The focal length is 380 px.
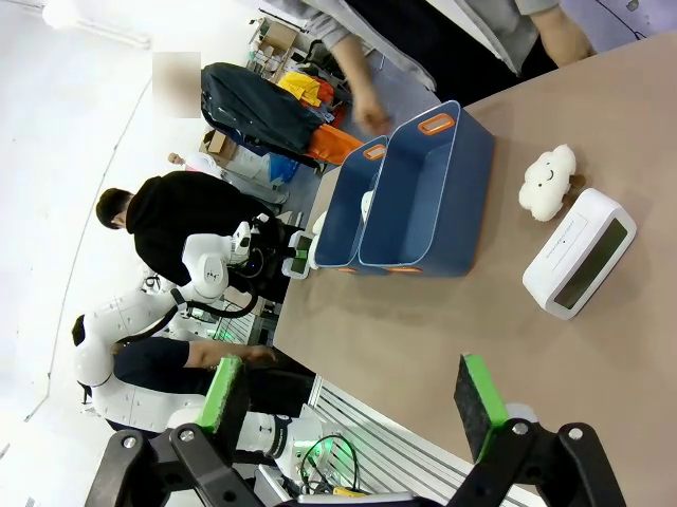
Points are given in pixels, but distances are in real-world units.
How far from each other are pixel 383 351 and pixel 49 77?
210.66 inches

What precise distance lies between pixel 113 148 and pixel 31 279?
1972mm

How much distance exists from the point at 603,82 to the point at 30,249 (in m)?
5.204

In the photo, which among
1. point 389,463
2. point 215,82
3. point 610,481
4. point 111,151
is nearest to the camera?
point 610,481

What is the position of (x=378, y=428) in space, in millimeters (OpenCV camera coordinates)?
(91, 391, 832)

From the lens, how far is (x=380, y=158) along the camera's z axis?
0.846 meters

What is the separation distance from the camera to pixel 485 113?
0.621 meters

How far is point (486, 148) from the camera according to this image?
562 millimetres

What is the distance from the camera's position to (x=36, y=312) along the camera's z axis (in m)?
3.647

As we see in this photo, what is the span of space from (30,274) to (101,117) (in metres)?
2.165

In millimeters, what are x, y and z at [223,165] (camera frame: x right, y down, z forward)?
(-1697, -1404, 5370)

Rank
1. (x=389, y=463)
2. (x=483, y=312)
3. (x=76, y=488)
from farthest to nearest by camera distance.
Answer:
(x=76, y=488) > (x=389, y=463) > (x=483, y=312)

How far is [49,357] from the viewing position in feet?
12.228

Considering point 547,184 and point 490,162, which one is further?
point 490,162

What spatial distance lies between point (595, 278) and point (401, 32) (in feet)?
2.004

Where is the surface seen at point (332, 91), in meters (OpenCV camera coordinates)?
(-0.066, -1.778, 3.767)

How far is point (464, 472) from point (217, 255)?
2.497ft

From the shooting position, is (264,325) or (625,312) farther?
(264,325)

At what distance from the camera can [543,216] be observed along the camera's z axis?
1.404 feet

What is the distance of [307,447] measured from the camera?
3.215 feet

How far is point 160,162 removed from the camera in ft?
15.810

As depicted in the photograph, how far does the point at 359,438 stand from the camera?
0.879 m

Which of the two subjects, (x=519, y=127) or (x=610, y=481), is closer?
(x=610, y=481)
